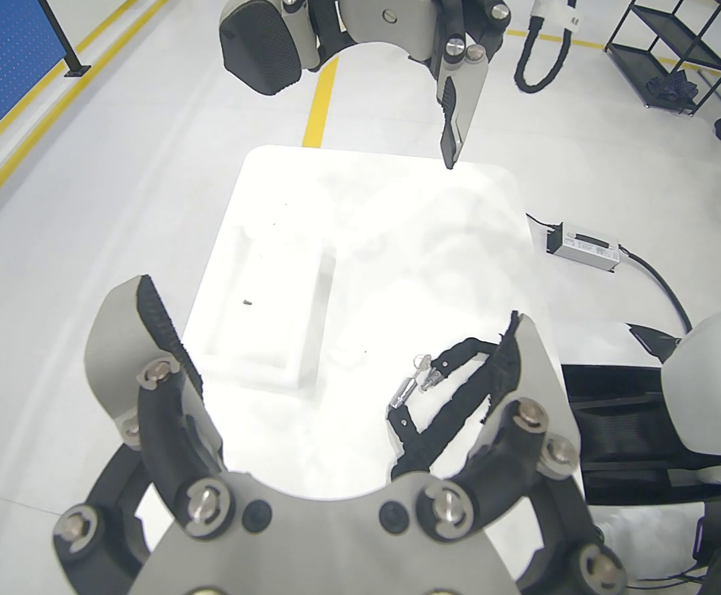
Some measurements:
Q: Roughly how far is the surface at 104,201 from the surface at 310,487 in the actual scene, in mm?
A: About 1635 mm
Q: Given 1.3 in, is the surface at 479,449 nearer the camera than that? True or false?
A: False
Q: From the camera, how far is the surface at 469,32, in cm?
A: About 16.7 cm
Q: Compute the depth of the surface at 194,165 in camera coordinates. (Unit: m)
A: About 1.506 m
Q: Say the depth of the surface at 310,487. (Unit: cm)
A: About 40.9 cm
